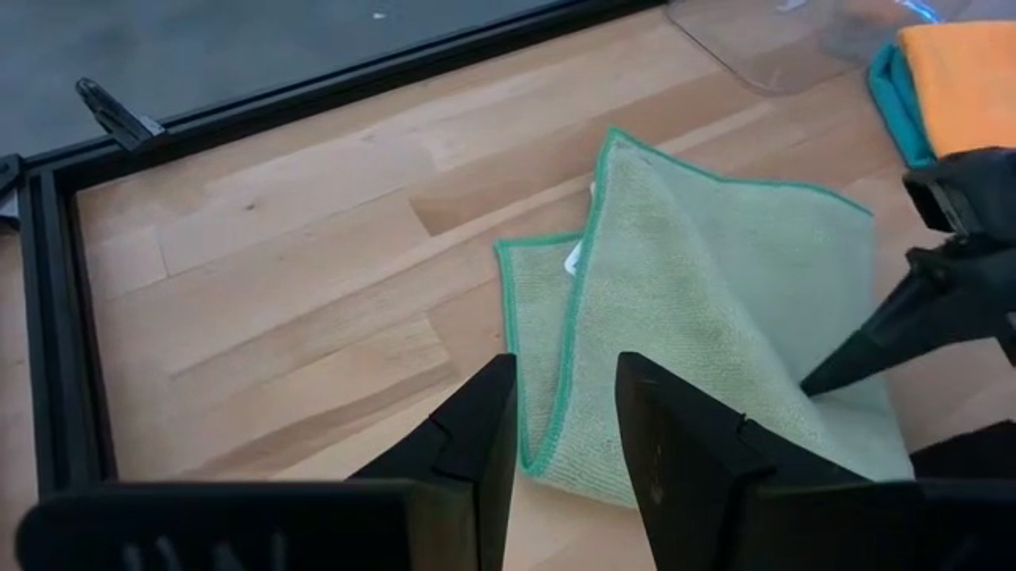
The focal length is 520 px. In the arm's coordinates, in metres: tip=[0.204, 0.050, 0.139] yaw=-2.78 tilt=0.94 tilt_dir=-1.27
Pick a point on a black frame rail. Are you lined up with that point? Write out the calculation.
Black frame rail: pixel (48, 176)
Spot straight below the gripper: (505, 515)
Offset right in the image ≈ -0.288 m
Offset up in the image ≈ 0.189 m
Image right, in the arm's axes = (cos(yaw), sin(yaw)) = (cos(-2.78), sin(-2.78)) = (-0.935, -0.354)
Image up, in the arm's axes = (-sin(yaw), cos(yaw)) = (0.354, -0.935)
Move = offset right × image right + offset up × image up = -0.288 × (-0.935, -0.354) + 0.189 × (0.354, -0.935) = (0.336, -0.075) m
New position = tip + move = (0.204, 0.050) + (0.336, -0.075) = (0.540, -0.025) m
Length of the move = √(0.336² + (-0.075)²) = 0.344 m
Lined up (within 0.02 m)? 0.344 ≥ 0.02, so no
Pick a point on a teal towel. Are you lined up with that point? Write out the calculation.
Teal towel: pixel (891, 80)
Spot straight below the gripper: (505, 515)
Offset right in the image ≈ 0.297 m
Offset up in the image ≈ 0.315 m
Image right, in the arm's axes = (cos(yaw), sin(yaw)) = (cos(-2.78), sin(-2.78)) = (-0.935, -0.354)
Image up, in the arm's axes = (-sin(yaw), cos(yaw)) = (0.354, -0.935)
Move = offset right × image right + offset up × image up = 0.297 × (-0.935, -0.354) + 0.315 × (0.354, -0.935) = (-0.166, -0.400) m
New position = tip + move = (0.204, 0.050) + (-0.166, -0.400) = (0.038, -0.350) m
Length of the move = √((-0.166)² + (-0.400)²) = 0.433 m
Lined up (within 0.02 m)? 0.433 ≥ 0.02, so no
